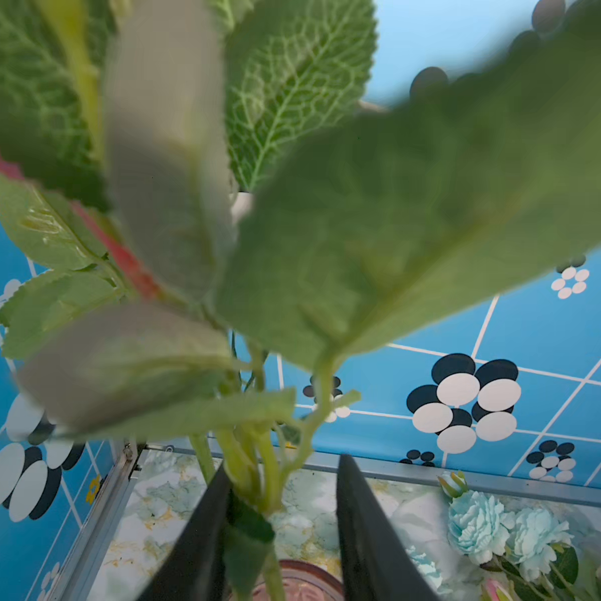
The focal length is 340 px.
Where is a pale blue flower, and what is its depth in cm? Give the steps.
Position in the image: (480, 520)
Opposite edges: (457, 548), (501, 503)
Apparent span = √((501 - 457)² + (548 - 503)²) = 63 px
Actual span ≈ 7.3 cm
Depth = focal length × actual span / apparent span = 340 × 7.3 / 63 = 39.4 cm
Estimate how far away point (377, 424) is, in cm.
49.7
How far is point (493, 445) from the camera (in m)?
0.506
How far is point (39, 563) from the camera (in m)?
0.345
